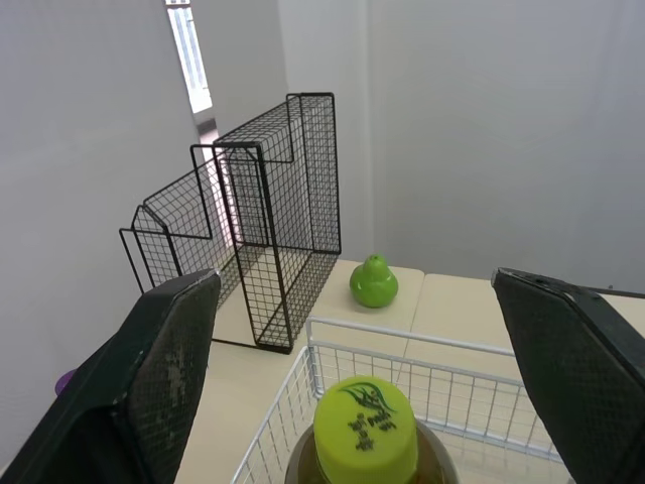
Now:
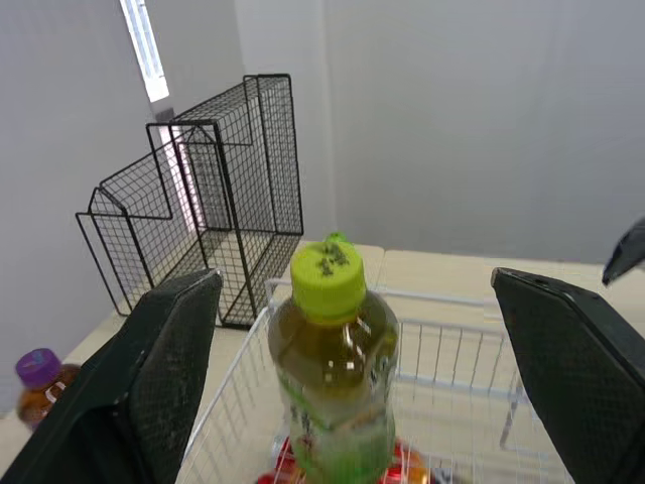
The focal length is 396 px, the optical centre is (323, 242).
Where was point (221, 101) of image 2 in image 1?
[264, 121]
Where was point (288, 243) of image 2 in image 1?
[326, 262]
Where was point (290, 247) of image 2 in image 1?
[327, 266]
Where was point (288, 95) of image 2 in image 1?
[331, 113]
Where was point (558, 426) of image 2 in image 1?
on the gripper
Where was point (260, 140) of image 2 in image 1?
[302, 160]
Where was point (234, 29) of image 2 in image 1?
[278, 49]
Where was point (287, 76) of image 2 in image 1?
[331, 94]
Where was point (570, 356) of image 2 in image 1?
on the gripper
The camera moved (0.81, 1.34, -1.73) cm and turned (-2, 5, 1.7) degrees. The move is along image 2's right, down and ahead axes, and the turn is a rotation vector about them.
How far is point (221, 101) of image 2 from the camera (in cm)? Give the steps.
Same point in image 1: (264, 121)
Lens distortion: small
Corrected for the turn = (264, 121) rotated by (2, -5, -1.7) degrees = (223, 106)
Disparity in y = 106 - 101 = 5 px, too small to triangulate
Depth by eye ≈ 51.5 cm
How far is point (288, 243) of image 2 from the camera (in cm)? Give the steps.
Same point in image 1: (326, 262)
Lens distortion: small
Corrected for the turn = (326, 262) rotated by (2, -5, -1.7) degrees = (292, 249)
Disparity in y = 249 - 243 = 6 px, too small to triangulate
Depth by eye ≈ 74.8 cm
